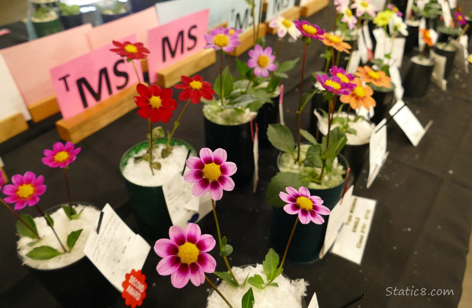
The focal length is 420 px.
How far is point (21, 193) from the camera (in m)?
0.38
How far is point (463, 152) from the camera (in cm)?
68.4
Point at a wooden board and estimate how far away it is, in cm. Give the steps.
Position in the image: (97, 116)
Endpoints: (60, 136), (137, 94)
Apparent span = √((137 - 60)² + (136 - 94)²) = 88 px
Real span ≈ 13.7 cm
Depth = focal length · real span / apparent span = 420 · 13.7 / 88 = 65.4 cm
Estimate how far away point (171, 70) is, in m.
0.74
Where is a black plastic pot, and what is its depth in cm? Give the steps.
Position in the image: (302, 232)
Endpoints: (280, 254), (348, 165)
Apparent span = √((348 - 280)² + (254 - 165)²) = 112 px
Real span ≈ 12.6 cm
Depth = focal length · real span / apparent span = 420 · 12.6 / 112 = 47.2 cm
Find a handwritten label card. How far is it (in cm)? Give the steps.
Position in the image: (115, 248)
Endpoints: (104, 206), (122, 291)
Apparent span = √((122 - 104)² + (291 - 206)²) = 87 px
Real span ≈ 8.7 cm
Depth = focal length · real span / apparent span = 420 · 8.7 / 87 = 42.0 cm
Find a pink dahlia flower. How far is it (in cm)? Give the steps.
Position in the image: (185, 255)
Endpoints: (178, 288), (192, 223)
Apparent span = √((192 - 178)² + (288 - 223)²) = 66 px
Real span ≈ 4.8 cm
Depth = focal length · real span / apparent span = 420 · 4.8 / 66 = 30.5 cm
